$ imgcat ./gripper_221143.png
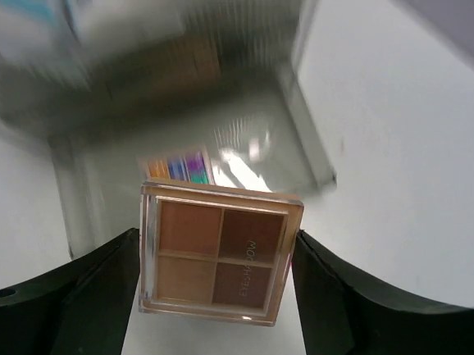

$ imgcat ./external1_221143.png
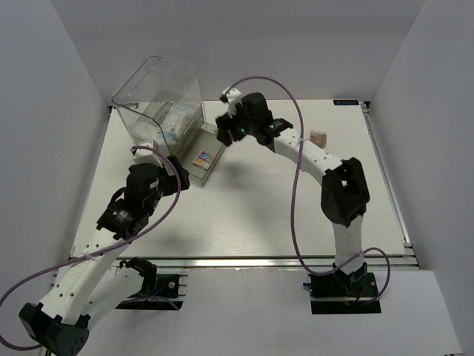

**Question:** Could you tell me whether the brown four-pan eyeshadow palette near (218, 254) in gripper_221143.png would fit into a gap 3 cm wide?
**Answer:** no

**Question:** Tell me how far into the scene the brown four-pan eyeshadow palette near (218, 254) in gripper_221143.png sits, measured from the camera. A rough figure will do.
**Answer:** 14 cm

